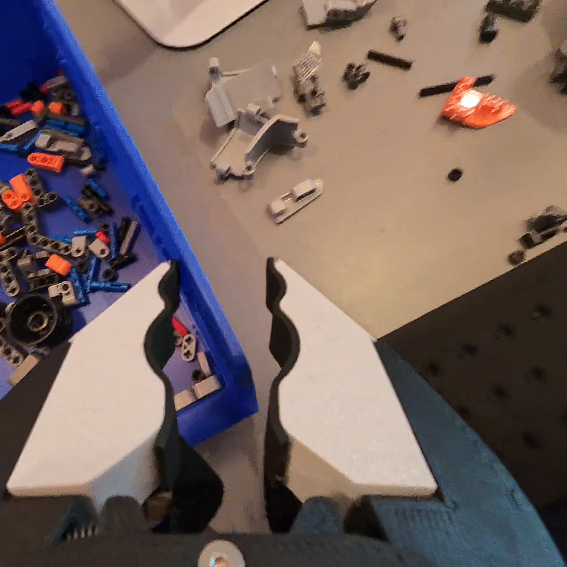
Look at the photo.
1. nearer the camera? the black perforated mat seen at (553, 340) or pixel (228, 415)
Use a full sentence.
Of the black perforated mat seen at (553, 340) and pixel (228, 415), nearest the camera position is pixel (228, 415).
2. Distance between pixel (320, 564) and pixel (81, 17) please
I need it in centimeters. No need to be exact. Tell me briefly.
The distance separating pixel (320, 564) and pixel (81, 17) is roughly 38 centimeters.
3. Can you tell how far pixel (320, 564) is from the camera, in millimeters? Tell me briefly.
The camera is separated from pixel (320, 564) by 49 millimeters.
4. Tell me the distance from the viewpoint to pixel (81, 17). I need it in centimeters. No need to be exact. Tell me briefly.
Pixel (81, 17) sits 29 centimeters from the camera.
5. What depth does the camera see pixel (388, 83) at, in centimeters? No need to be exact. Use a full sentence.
From the viewpoint of this photo, pixel (388, 83) is 28 centimeters away.
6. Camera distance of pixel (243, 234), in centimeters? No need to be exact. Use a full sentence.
Relative to the camera, pixel (243, 234) sits at a depth of 24 centimeters.
